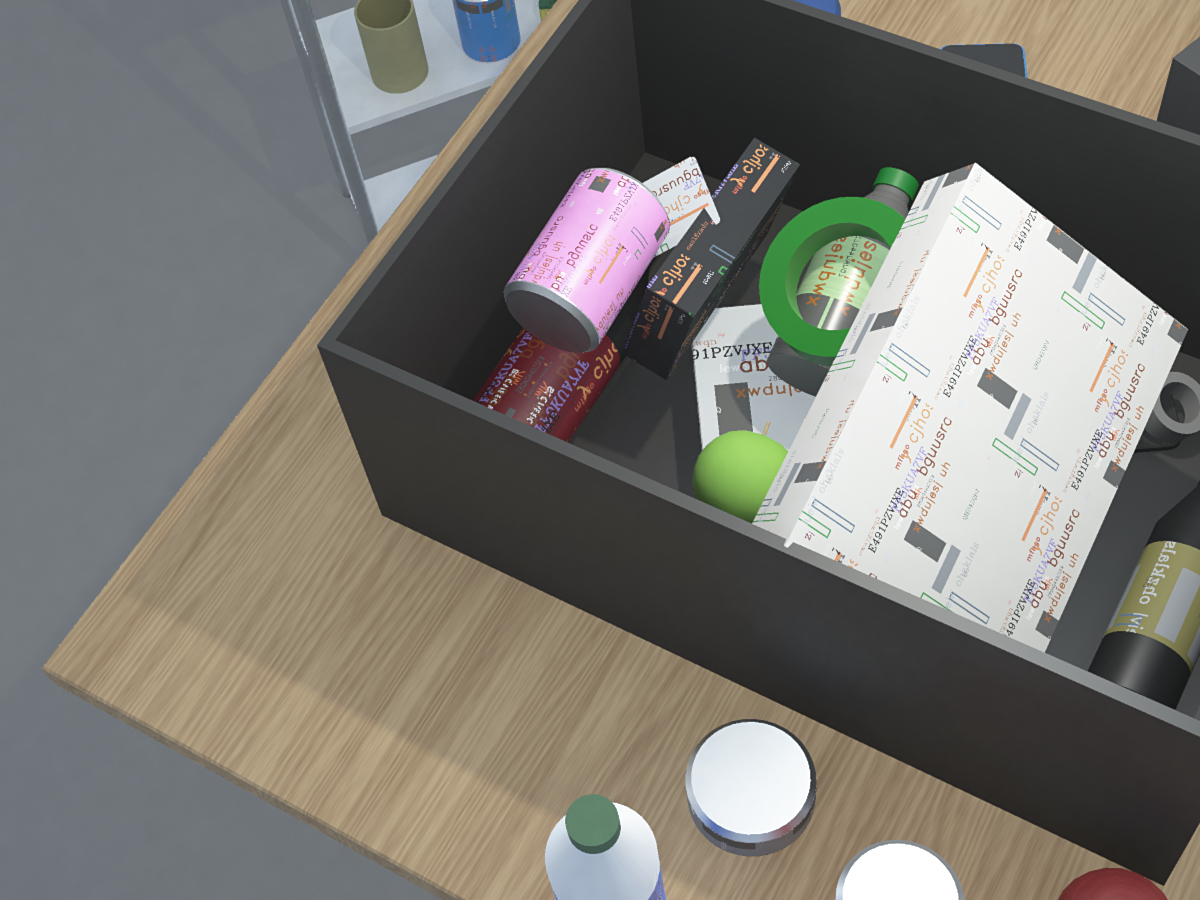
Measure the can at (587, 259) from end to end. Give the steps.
True size ≈ 12.6 cm
Edge pixels: (537, 337), (639, 181)
Size in the image = sqrt((639 - 537)^2 + (337 - 181)^2) = 186 px
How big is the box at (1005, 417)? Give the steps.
True size ≈ 19.9 cm
Edge pixels: (846, 338), (1122, 476)
Size in the image = sqrt((1122 - 846)^2 + (476 - 338)^2) = 309 px
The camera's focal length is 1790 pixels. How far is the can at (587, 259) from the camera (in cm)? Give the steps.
Depth = focal length * true size / size in the image = 1790 * 12.6 / 186 = 121.3 cm
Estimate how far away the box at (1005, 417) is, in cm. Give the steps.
Depth = focal length * true size / size in the image = 1790 * 19.9 / 309 = 115.3 cm
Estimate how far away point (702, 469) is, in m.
1.180
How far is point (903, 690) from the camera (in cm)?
110.1
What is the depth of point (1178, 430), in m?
1.271
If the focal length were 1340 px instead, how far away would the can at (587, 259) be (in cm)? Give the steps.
Depth = focal length * true size / size in the image = 1340 * 12.6 / 186 = 90.8 cm
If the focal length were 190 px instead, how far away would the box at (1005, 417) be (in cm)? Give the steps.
Depth = focal length * true size / size in the image = 190 * 19.9 / 309 = 12.2 cm
